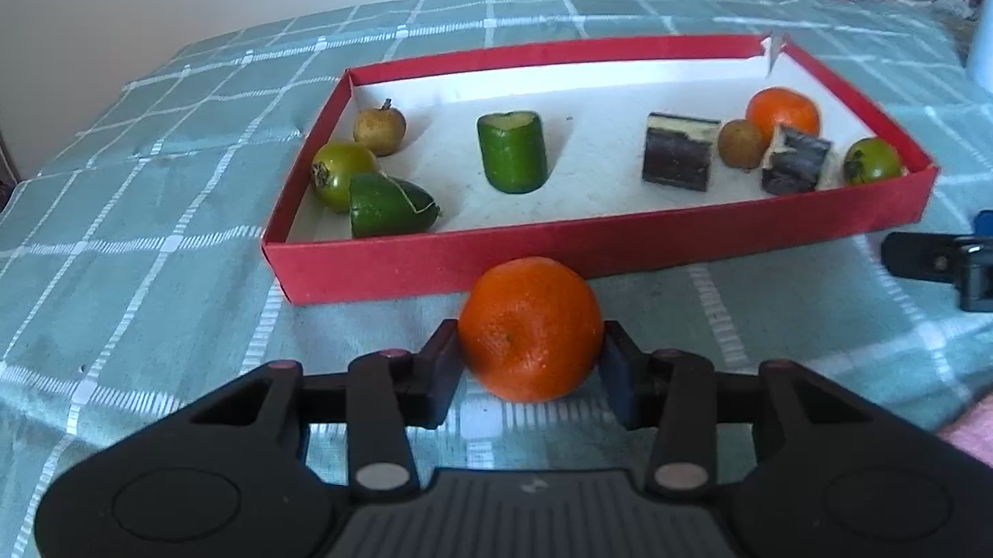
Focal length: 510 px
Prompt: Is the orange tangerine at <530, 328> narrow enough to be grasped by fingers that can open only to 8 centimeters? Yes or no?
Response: Yes

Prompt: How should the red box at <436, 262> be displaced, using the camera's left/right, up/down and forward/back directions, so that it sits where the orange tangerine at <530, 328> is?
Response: 3.4 centimeters to the right, 1.1 centimeters down, 5.2 centimeters back

